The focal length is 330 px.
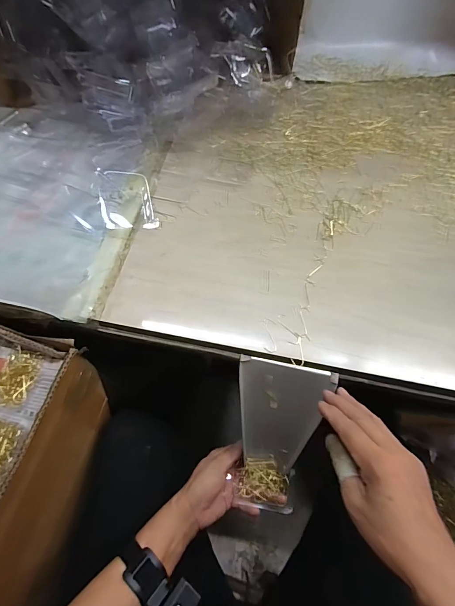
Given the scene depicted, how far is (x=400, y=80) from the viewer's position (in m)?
0.66

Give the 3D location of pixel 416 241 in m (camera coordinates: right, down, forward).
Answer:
(0.273, -0.088, 0.476)

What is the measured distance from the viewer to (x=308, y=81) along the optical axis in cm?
64.0

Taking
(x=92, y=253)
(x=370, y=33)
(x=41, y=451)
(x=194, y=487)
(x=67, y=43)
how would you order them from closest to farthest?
(x=41, y=451), (x=194, y=487), (x=92, y=253), (x=67, y=43), (x=370, y=33)

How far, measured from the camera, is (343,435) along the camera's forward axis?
29.4cm

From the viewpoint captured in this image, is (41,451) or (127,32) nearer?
(41,451)

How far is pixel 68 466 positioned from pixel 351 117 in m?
0.73

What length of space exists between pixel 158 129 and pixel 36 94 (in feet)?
0.66

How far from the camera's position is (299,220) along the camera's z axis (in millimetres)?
486

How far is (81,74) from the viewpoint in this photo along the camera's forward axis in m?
0.53

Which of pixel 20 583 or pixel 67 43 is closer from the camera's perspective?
pixel 20 583

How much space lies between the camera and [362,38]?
67.2 centimetres

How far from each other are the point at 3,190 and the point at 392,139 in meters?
0.64

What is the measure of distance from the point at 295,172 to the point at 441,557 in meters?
0.50

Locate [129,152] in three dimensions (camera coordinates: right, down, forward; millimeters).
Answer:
(-156, -241, 527)

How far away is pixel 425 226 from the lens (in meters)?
0.48

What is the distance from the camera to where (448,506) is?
72.6 cm

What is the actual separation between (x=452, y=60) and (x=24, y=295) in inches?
35.27

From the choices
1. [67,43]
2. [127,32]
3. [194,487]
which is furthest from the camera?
[67,43]

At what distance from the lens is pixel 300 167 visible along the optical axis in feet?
1.76

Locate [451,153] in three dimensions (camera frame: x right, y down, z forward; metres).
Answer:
(0.382, -0.256, 0.563)

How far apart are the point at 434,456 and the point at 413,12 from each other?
0.94 meters

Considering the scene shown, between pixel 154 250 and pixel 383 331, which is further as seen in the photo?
pixel 154 250
